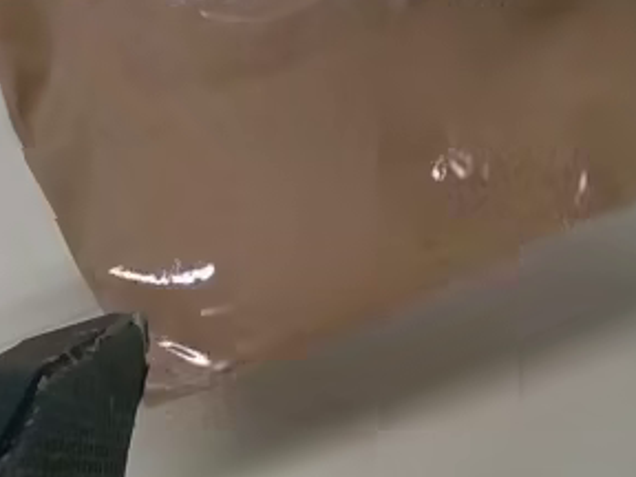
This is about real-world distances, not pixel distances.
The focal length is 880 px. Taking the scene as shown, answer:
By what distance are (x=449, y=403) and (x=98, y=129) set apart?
0.460 feet

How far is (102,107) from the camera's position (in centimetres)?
22.5

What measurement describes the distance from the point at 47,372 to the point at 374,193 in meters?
0.151

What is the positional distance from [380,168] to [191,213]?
49 mm

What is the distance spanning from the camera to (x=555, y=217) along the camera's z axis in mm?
222

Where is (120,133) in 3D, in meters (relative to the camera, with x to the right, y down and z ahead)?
(-0.049, -0.026, 0.224)

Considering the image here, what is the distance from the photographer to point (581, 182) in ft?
0.732

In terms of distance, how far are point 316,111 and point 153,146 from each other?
4.2 cm

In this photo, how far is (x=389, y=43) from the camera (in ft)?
0.739

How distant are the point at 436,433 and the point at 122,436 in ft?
0.629

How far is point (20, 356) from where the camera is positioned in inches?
3.27

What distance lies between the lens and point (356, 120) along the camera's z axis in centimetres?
22.4

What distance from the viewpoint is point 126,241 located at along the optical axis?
0.222 m

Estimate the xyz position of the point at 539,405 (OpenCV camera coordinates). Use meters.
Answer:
(0.072, 0.055, 0.280)

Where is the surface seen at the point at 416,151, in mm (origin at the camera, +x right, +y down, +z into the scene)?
(25, -22, 224)

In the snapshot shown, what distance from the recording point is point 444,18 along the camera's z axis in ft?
0.739

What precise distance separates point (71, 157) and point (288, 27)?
6.3 cm

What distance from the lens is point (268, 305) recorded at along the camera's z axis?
0.219m
